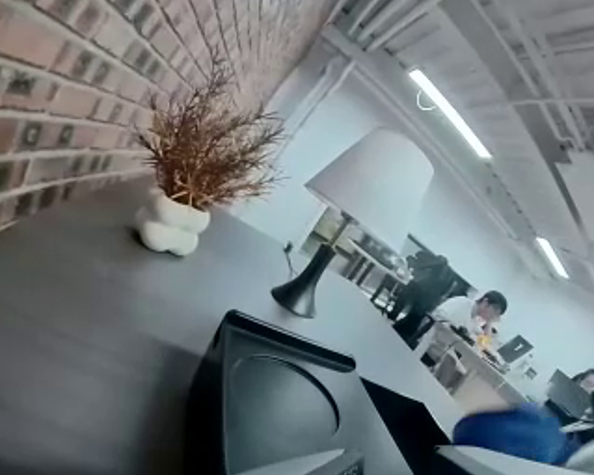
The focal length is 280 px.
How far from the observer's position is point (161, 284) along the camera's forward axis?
0.379 metres

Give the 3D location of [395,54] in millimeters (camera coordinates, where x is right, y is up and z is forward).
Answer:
(952, 2109, 2902)

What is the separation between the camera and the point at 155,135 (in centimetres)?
40.7

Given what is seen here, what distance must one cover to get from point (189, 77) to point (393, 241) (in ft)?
2.821

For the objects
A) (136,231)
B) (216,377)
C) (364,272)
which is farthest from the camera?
(364,272)

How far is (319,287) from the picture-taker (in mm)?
774

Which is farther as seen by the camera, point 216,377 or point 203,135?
point 203,135

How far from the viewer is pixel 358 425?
0.580 feet

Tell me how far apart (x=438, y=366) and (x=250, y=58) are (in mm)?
2235

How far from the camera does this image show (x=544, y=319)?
121.86 inches

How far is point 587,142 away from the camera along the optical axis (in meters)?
1.577

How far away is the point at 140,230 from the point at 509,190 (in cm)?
420.6

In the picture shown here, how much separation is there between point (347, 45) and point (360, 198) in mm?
3096

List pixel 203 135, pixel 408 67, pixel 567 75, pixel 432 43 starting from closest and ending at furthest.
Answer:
pixel 203 135
pixel 567 75
pixel 432 43
pixel 408 67

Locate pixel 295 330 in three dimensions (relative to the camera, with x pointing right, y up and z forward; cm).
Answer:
(-0.8, -15.2, 46.0)

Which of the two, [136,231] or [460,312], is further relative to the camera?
[460,312]

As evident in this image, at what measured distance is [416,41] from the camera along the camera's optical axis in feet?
8.147

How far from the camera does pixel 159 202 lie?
1.403 feet

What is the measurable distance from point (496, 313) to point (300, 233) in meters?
2.611

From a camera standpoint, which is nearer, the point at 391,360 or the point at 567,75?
the point at 391,360

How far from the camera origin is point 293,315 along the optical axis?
1.674ft

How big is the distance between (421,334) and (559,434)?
2.091 meters

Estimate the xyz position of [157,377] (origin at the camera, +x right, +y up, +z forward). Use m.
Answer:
(-0.130, -0.115, 0.234)
